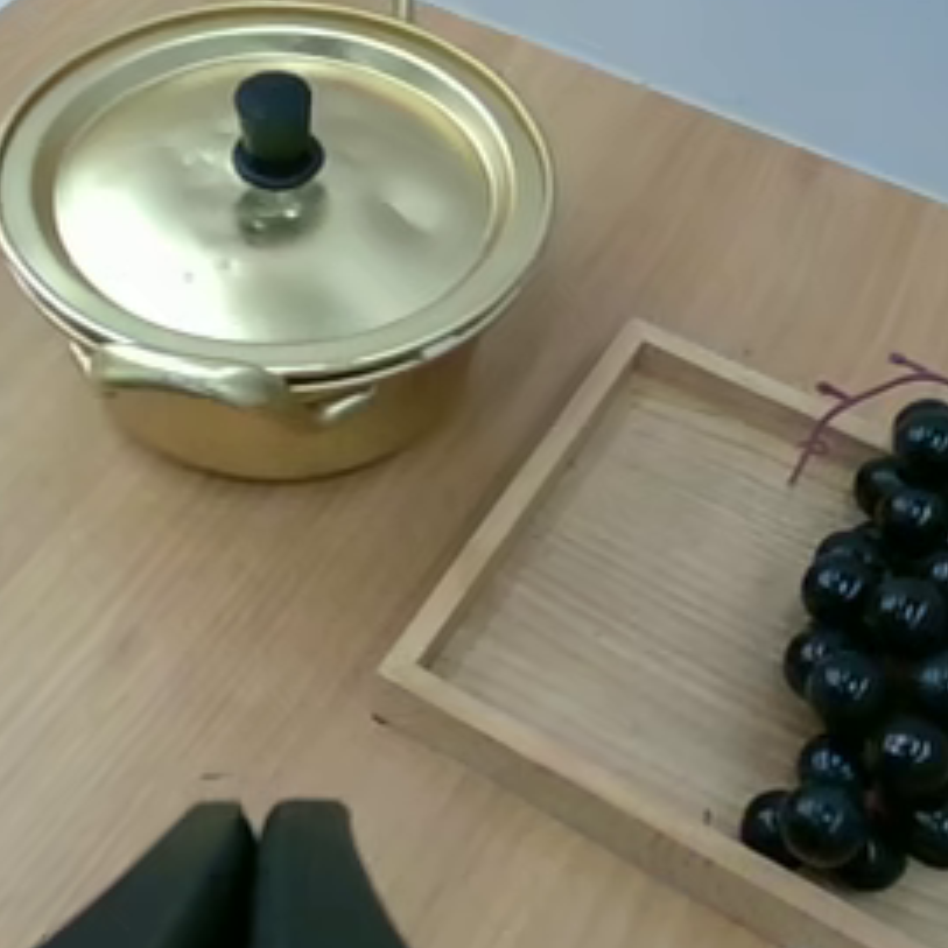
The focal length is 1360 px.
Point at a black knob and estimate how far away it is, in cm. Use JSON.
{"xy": [274, 152], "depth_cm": 39.4}
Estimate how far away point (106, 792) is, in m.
0.37
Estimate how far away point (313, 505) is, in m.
0.43
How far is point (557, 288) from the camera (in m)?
0.49
